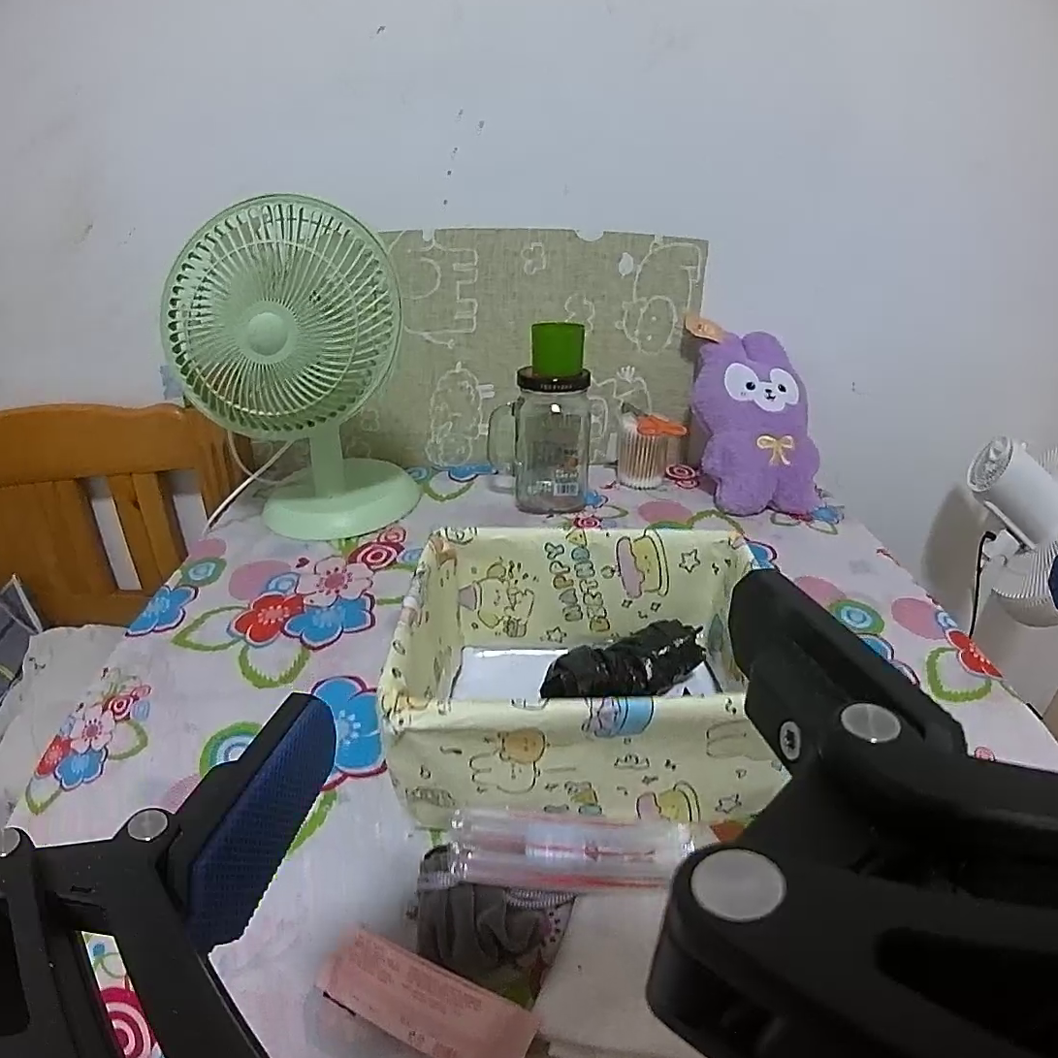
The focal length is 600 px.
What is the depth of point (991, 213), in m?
0.62
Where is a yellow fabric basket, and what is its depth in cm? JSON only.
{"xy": [572, 758], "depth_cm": 24.4}
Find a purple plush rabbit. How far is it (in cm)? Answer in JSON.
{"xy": [755, 422], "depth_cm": 60.8}
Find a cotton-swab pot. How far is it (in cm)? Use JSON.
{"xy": [646, 453], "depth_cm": 65.2}
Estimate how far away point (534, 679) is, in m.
0.37
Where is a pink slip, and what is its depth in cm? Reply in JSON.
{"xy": [426, 1006], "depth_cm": 17.6}
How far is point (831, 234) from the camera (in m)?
0.63
